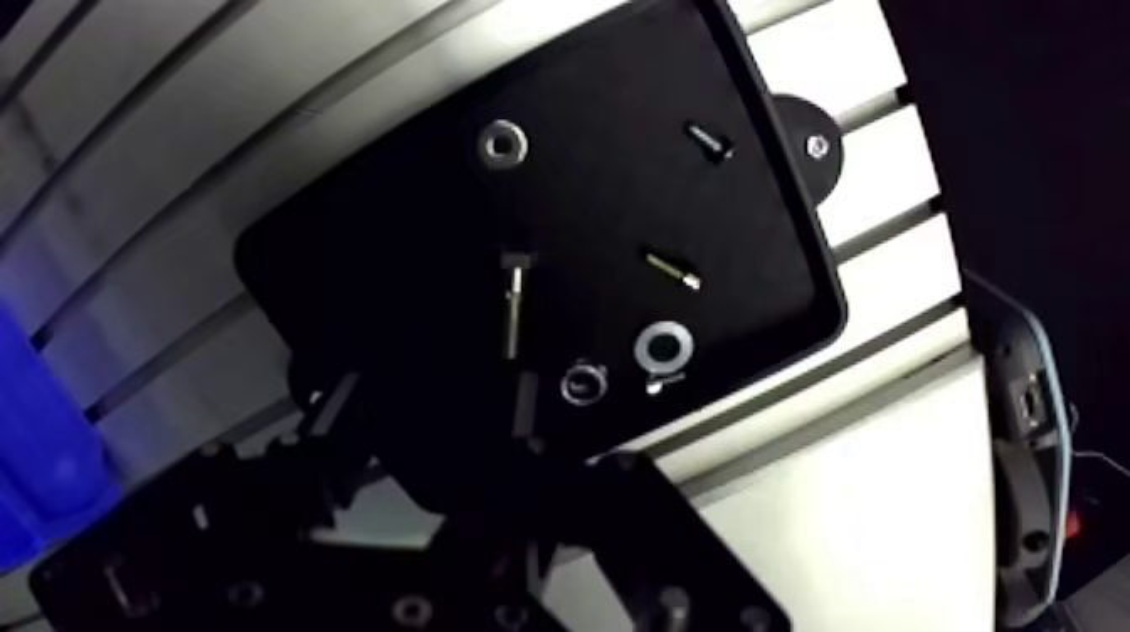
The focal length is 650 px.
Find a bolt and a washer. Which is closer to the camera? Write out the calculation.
Bolt: at (818, 145), depth ≈ 21.4 cm
Washer: at (661, 330), depth ≈ 24.9 cm
Comparison: 21.4 < 24.9
Answer: bolt
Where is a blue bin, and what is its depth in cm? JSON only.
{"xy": [61, 489], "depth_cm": 24.2}
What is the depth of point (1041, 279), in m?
1.263
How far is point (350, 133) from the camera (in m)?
0.220
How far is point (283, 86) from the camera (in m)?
0.209
